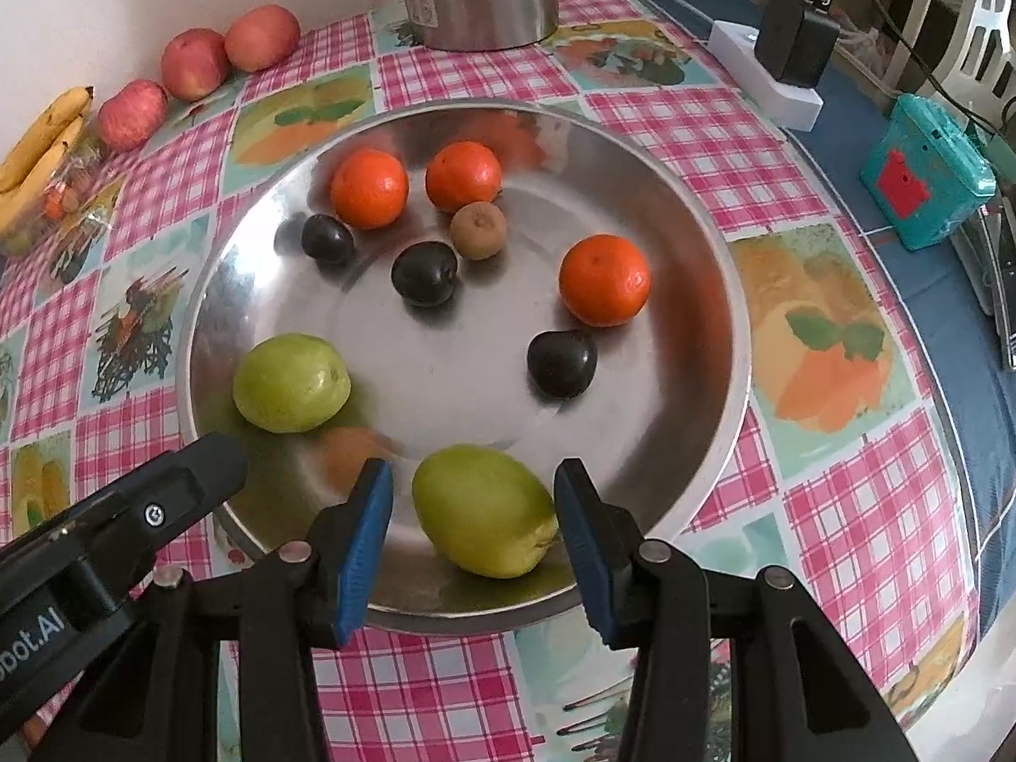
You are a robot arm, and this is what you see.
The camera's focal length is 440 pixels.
Report the depth value at the steel thermos jug at (477, 3).
(a) 23.6cm
(b) 12.9cm
Answer: (a)
Report the depth value at the small brown fruit at (477, 228).
(a) 3.1cm
(b) 5.6cm
(c) 9.9cm
(d) 17.7cm
Answer: (d)
distance from the small brown fruit at (477, 228) to the steel thermos jug at (477, 3)?
(a) 6.0cm
(b) 11.2cm
(c) 20.8cm
Answer: (c)
Verify: width of the small brown fruit at (477, 228) > 4cm?
(a) No
(b) Yes
Answer: (a)
